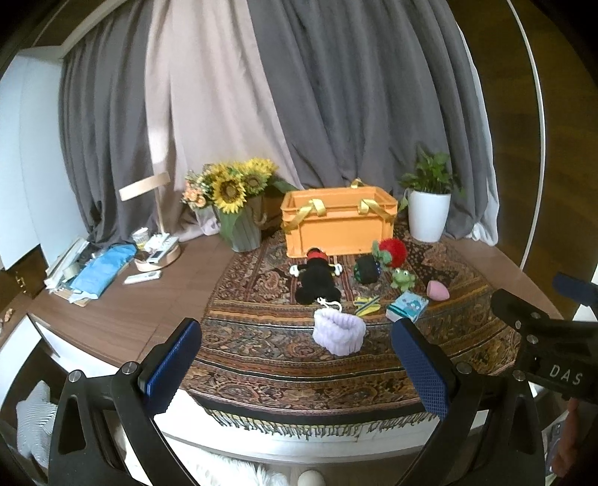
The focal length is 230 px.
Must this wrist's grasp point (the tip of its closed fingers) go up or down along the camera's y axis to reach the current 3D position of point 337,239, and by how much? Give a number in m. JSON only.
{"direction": "up", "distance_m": 0.073}

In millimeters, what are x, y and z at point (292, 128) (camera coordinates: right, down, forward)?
(-16, -412, 676)

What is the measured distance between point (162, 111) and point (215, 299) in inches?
27.40

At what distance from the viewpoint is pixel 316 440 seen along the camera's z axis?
373 millimetres

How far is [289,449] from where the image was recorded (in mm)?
369

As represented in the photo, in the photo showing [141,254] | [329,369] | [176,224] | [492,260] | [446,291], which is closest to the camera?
[329,369]

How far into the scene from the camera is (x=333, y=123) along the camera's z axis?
2.044ft

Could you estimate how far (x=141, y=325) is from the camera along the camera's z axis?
1.382ft

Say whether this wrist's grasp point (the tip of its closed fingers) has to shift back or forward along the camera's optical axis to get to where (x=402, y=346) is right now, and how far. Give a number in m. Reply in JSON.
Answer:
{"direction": "back", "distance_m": 0.038}

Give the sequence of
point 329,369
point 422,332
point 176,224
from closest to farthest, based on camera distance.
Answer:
1. point 329,369
2. point 422,332
3. point 176,224

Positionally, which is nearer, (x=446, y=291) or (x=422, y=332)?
(x=422, y=332)

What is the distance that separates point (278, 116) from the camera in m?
0.688

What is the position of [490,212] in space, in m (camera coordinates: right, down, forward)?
(0.630, -0.137, 0.542)

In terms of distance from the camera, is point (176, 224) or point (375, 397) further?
point (176, 224)

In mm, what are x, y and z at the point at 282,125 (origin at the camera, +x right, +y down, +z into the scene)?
(-49, -444, 702)

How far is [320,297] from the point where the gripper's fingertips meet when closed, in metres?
0.317

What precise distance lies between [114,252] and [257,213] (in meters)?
0.642

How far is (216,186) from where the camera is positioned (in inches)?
20.72

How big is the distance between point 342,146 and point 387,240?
1.141ft

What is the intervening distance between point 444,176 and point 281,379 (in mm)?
642

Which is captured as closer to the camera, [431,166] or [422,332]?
[422,332]

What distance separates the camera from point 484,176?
50.2cm

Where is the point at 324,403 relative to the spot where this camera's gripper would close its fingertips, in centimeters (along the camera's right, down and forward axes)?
(3.7, 16.6, 13.1)

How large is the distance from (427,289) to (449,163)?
17.51 inches

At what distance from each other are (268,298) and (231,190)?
0.278 m

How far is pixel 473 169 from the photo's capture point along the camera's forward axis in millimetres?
507

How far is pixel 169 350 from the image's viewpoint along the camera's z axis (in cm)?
7.5
